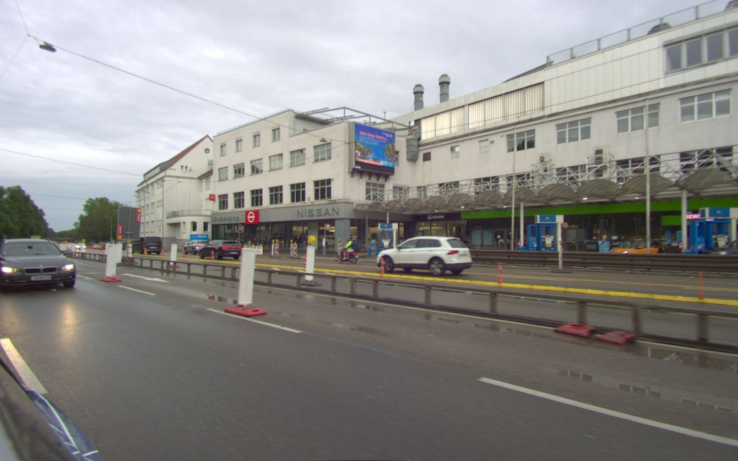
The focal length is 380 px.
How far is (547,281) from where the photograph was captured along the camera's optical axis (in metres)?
14.1

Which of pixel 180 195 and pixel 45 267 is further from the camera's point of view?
pixel 180 195

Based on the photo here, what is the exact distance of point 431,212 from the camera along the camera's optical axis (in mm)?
41841

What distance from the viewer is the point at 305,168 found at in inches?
1720

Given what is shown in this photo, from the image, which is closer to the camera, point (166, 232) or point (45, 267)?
point (45, 267)

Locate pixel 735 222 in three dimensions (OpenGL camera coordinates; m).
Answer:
(21.15, 0.40, -21.81)

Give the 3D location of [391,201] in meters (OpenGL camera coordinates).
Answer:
(3.26, 3.17, -44.21)

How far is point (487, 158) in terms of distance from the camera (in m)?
39.4

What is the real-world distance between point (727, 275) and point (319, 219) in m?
32.7

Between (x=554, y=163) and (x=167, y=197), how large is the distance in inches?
2575

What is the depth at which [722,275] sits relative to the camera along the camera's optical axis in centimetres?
1625

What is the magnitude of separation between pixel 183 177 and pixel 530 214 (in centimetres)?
6319

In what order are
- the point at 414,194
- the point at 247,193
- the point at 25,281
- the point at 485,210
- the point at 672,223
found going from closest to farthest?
the point at 25,281 → the point at 672,223 → the point at 485,210 → the point at 414,194 → the point at 247,193

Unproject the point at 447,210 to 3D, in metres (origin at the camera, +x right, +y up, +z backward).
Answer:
(8.81, 1.86, -39.97)

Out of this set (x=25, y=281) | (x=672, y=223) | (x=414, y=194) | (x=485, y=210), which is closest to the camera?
(x=25, y=281)

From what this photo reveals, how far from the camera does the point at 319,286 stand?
12261 millimetres

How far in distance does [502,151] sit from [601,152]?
898 centimetres

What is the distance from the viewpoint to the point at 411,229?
46994 millimetres

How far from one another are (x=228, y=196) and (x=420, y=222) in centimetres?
3082

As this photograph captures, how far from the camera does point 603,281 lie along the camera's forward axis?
1407 cm

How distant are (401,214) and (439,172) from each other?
20.9 feet

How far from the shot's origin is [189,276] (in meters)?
15.0

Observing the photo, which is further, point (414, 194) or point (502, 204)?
point (414, 194)
